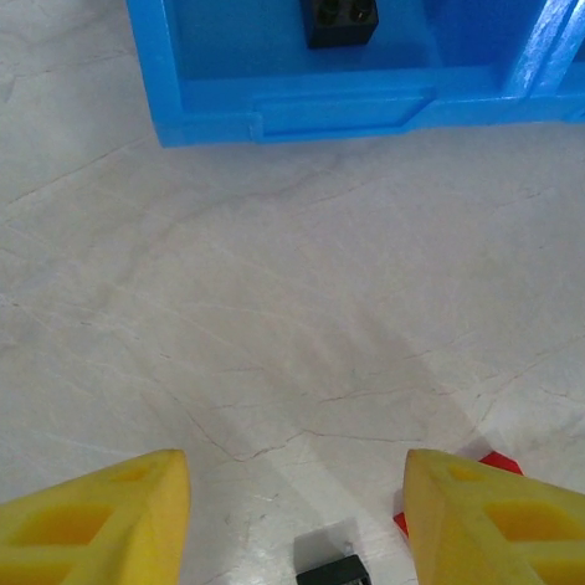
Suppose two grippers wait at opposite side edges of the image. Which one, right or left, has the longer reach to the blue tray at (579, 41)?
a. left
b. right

a

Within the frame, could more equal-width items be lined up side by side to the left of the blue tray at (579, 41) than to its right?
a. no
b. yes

b

